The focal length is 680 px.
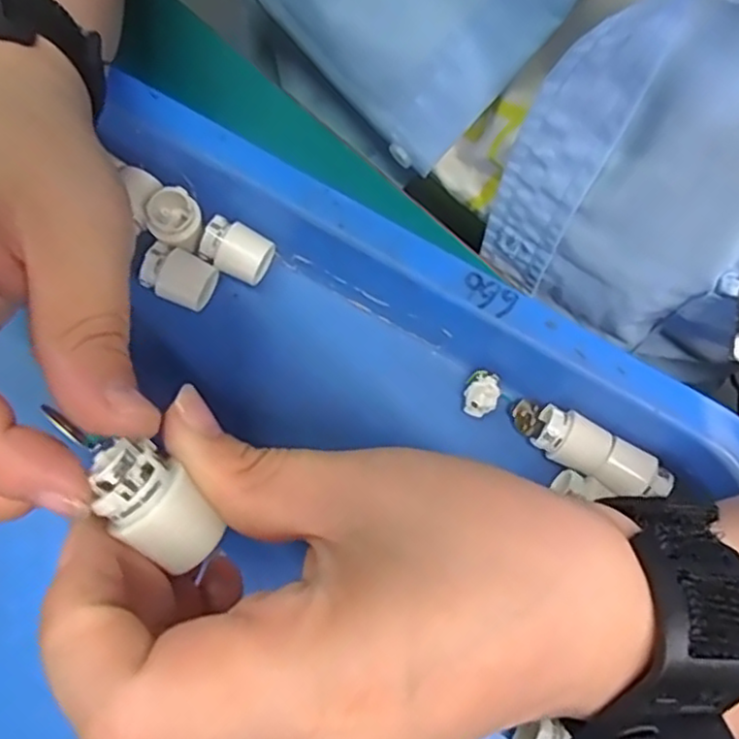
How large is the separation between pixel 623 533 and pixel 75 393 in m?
0.131

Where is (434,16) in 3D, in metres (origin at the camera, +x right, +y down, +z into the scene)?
(0.022, -0.118, 0.226)

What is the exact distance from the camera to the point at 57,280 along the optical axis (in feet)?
0.512

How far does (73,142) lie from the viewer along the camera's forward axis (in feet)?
0.579

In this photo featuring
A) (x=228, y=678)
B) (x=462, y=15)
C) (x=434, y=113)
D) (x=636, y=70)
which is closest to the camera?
(x=228, y=678)

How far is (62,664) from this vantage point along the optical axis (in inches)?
4.29

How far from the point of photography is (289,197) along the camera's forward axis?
265 mm

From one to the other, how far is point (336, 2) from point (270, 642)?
21.4 cm

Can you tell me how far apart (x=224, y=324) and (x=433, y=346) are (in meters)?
0.088

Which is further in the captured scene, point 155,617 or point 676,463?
point 676,463

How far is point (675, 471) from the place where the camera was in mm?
269

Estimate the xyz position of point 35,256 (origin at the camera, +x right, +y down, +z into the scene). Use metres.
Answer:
(-0.076, -0.026, 0.155)

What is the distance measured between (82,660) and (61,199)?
4.21 inches

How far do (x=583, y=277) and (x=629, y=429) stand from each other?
0.063 m

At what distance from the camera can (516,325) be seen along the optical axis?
25.7 centimetres

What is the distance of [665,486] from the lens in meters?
0.264

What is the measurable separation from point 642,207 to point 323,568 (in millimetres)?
160

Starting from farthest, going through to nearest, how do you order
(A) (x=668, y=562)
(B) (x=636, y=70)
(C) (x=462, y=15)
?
(C) (x=462, y=15) → (B) (x=636, y=70) → (A) (x=668, y=562)

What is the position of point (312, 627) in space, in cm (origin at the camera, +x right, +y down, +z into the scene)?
(-1.0, 4.4, 11.7)

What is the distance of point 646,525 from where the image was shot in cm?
16.6

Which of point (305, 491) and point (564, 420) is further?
point (564, 420)

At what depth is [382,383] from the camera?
0.284m

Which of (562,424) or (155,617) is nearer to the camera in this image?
(155,617)
